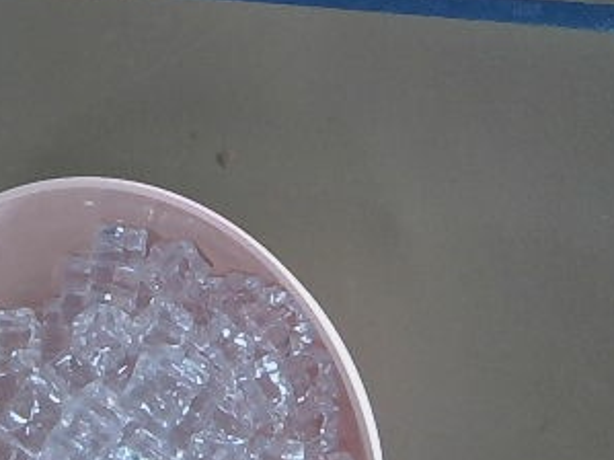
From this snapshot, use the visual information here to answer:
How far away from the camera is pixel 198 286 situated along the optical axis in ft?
1.189

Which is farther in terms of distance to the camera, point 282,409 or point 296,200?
point 296,200

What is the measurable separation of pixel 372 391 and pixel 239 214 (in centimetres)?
8.9

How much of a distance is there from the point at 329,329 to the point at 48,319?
0.137 meters

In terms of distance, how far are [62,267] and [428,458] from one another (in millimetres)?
159

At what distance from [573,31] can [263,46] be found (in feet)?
0.401

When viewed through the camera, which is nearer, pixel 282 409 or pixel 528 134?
pixel 282 409

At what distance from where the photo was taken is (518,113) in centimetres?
37.3

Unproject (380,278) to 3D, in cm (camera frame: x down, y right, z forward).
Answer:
(1.9, 2.9, 38.5)

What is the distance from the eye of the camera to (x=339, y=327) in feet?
1.274

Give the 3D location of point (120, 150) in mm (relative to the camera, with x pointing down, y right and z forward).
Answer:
(-35, -83, 417)

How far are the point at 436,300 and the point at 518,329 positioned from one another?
0.031m

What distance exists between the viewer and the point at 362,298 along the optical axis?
15.20 inches

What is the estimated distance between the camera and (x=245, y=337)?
0.351 metres

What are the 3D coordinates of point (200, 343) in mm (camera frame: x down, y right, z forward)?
(43, -40, 357)

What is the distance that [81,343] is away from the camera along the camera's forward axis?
1.209 ft

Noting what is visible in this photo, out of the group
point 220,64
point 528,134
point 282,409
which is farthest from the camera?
point 220,64

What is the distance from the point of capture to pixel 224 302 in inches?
14.16

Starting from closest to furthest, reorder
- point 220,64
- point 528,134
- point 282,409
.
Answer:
point 282,409 → point 528,134 → point 220,64

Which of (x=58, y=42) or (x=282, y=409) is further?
(x=58, y=42)

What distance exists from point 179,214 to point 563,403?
158mm

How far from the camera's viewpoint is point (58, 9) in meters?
0.427

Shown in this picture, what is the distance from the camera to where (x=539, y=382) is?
36.9cm
